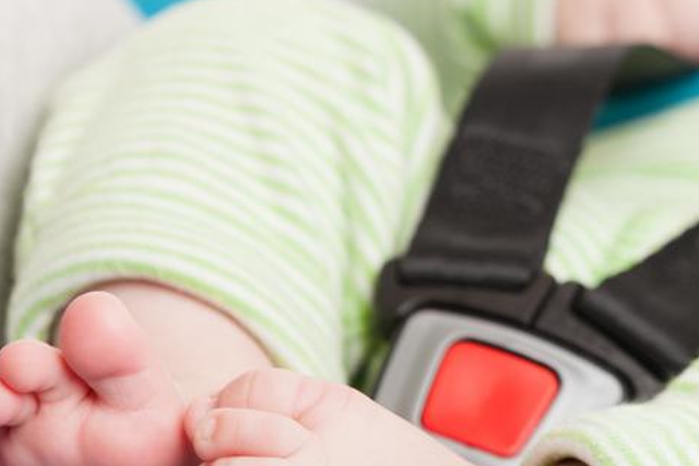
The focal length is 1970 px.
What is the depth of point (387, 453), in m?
0.37
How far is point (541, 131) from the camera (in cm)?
49.6
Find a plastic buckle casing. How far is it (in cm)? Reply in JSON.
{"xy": [497, 366], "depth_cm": 43.9}
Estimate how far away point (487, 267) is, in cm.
45.7
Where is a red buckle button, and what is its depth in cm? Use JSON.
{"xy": [488, 398], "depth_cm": 43.2}
